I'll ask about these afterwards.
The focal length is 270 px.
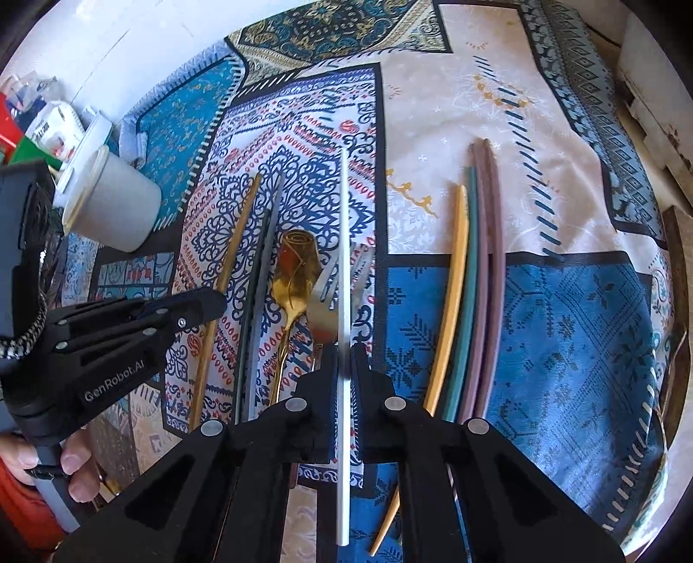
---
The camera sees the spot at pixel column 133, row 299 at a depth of 0.136 m.
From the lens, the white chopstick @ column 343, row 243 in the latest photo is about 0.135 m away.
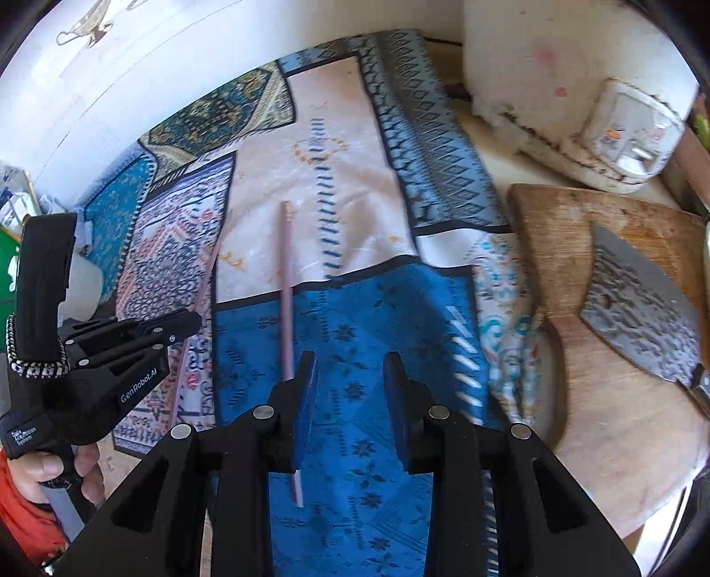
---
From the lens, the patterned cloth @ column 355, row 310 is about 0.182 m away.
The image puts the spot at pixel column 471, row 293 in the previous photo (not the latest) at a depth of 0.124 m.
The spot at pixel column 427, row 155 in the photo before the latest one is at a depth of 0.148 m.
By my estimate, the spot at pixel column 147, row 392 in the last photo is 0.108 m from the camera.
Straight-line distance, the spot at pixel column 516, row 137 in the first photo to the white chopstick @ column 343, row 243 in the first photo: 0.146 m.
